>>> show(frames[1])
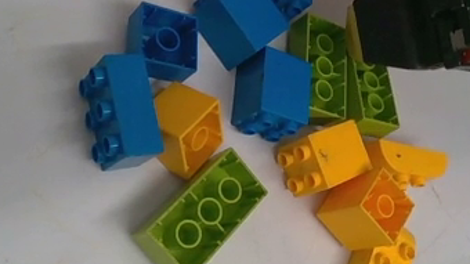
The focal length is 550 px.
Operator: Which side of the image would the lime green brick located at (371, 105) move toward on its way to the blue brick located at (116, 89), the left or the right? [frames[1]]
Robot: left
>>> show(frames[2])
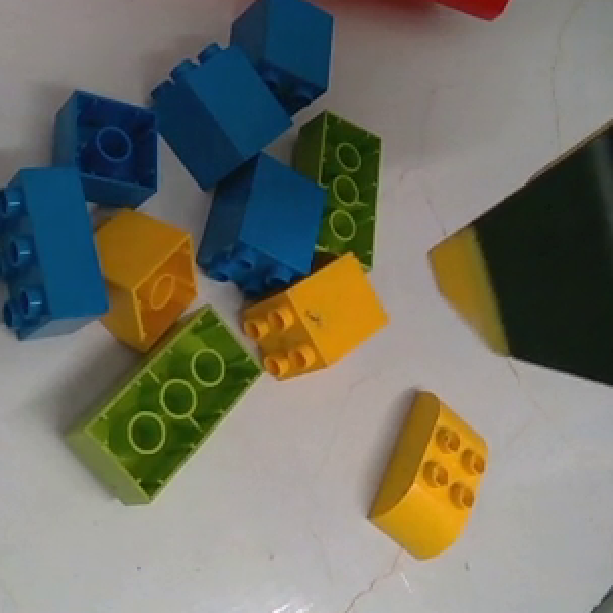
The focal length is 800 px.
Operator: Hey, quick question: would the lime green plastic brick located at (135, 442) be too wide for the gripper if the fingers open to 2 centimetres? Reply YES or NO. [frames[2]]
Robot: YES
